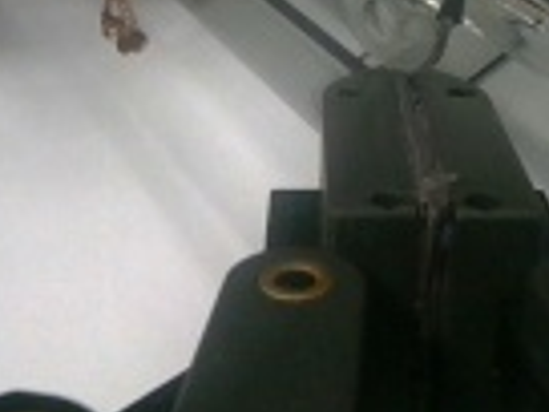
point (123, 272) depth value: 16.5 cm
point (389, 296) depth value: 7.7 cm
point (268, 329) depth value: 6.6 cm
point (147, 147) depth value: 18.1 cm
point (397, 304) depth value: 7.7 cm
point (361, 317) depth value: 6.7 cm
